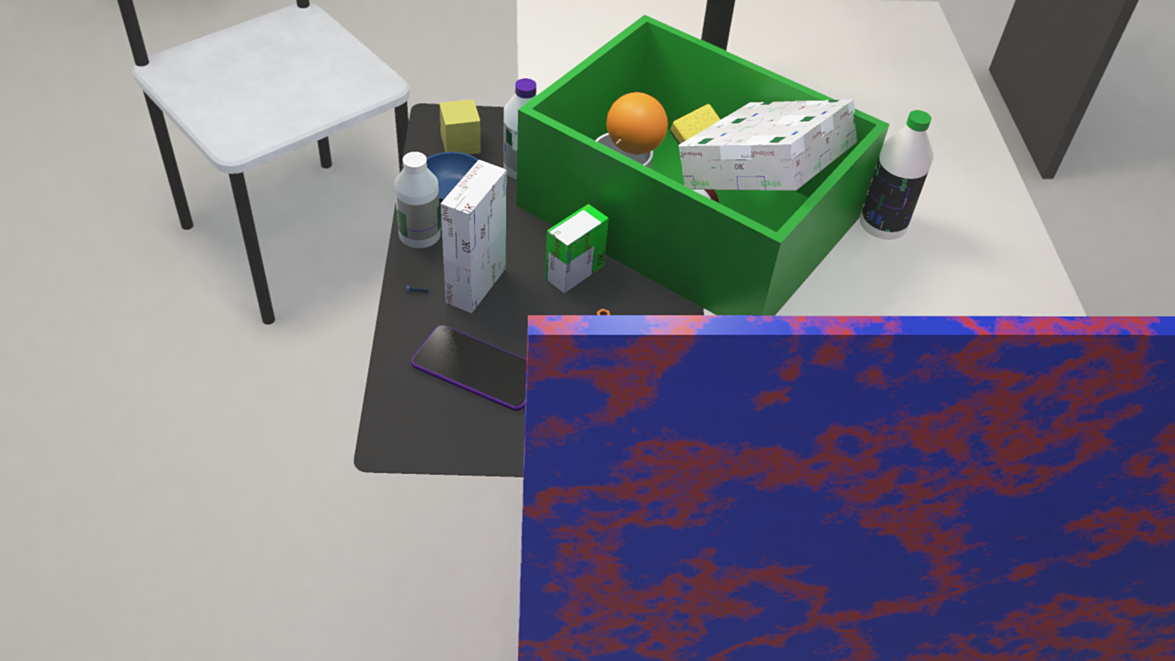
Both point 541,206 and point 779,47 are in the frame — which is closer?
point 541,206

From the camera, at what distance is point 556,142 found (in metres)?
1.481

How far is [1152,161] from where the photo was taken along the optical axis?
10.063 ft

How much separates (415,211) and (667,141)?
0.443 meters

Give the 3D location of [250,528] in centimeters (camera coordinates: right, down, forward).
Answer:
(-64.0, 37.7, 213.9)

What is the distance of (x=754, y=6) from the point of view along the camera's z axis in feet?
6.587

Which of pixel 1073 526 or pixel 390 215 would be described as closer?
pixel 1073 526

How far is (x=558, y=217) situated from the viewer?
1572 millimetres

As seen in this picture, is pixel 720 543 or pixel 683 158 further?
pixel 683 158

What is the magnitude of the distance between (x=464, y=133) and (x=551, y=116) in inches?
6.70

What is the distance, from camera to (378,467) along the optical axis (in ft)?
4.265

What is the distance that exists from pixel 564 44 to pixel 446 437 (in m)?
0.834

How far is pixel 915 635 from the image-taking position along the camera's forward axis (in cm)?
125.9

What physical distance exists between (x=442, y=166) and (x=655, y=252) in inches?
14.23

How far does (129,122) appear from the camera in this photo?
2.920 meters

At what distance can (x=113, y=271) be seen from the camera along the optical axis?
2564 mm

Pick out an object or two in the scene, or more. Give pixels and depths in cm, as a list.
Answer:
- box (576, 247): 145.8 cm

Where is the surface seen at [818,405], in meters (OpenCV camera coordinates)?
(0.192, 0.062, 0.933)
